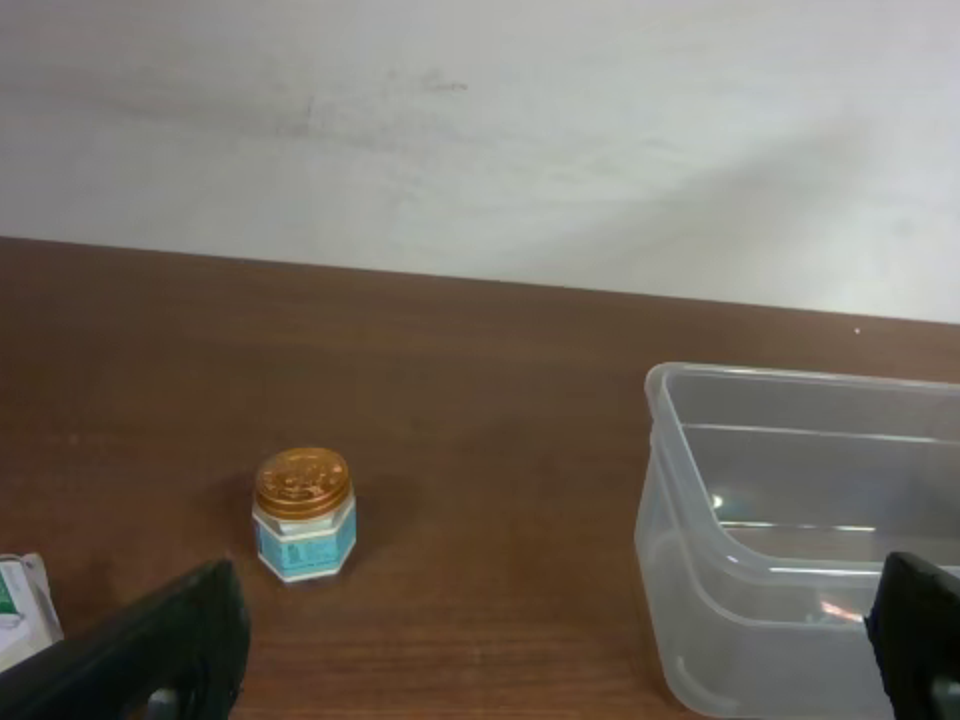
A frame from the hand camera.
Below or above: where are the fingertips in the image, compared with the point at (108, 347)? In the image, the fingertips are below the point at (108, 347).
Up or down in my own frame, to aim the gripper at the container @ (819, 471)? You'd move down.
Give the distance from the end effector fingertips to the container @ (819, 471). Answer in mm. approx 290 mm
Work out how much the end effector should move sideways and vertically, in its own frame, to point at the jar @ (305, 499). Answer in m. The gripper should go 0.111 m to the left and 0.102 m down.
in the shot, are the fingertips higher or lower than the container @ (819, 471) The fingertips are lower in the shot.
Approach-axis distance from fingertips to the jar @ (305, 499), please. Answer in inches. 5.9 in more.
